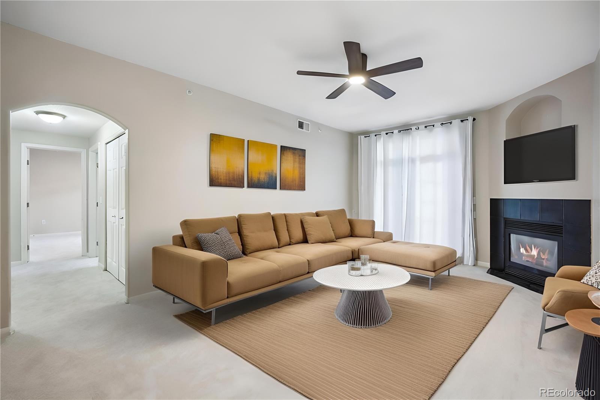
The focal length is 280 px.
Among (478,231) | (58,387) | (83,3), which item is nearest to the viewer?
(58,387)

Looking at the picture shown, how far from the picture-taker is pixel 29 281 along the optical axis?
3.95 meters

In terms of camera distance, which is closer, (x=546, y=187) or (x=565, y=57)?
(x=565, y=57)

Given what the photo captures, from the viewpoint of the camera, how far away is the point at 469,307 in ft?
9.88

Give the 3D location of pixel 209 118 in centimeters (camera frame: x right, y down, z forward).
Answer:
(-125, -113, 390)

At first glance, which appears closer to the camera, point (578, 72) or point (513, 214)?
point (578, 72)

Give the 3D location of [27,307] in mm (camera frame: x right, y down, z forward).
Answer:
(-2893, 1135, 3012)

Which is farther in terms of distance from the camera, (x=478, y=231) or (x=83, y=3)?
(x=478, y=231)

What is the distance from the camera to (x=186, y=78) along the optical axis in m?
3.61

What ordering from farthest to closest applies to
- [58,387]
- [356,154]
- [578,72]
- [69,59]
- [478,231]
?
[356,154] → [478,231] → [578,72] → [69,59] → [58,387]

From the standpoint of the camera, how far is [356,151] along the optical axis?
6.71 meters

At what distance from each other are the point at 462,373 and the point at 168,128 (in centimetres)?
374

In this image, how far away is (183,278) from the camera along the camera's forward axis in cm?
262

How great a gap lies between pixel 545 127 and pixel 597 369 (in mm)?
3755

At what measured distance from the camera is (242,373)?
6.20ft

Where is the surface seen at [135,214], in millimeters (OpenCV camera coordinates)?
(-1851, 167, 3197)

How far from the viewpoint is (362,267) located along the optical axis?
2912 millimetres

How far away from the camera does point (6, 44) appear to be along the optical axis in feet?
7.93

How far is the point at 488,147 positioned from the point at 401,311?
3.54m

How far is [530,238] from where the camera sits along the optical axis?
13.7ft

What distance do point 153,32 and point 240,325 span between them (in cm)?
277

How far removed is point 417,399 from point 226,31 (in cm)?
312

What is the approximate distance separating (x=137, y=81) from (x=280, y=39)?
1761 mm
